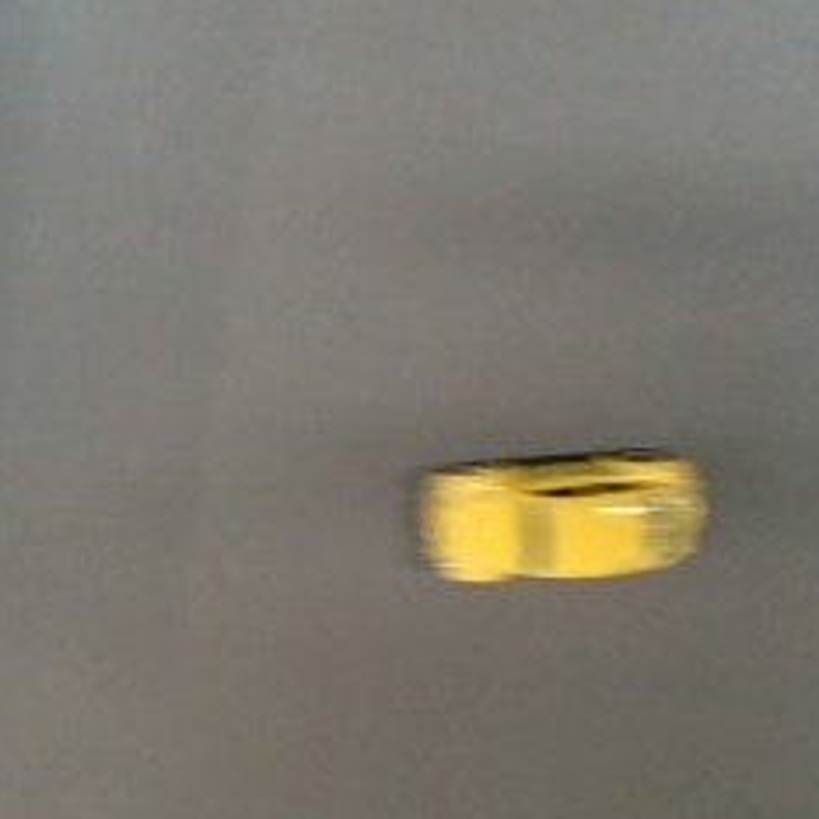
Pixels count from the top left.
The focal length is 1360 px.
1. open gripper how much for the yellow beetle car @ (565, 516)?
0.049 m
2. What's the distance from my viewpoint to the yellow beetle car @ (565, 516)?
0.536 m
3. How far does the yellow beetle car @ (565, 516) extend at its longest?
0.114 m
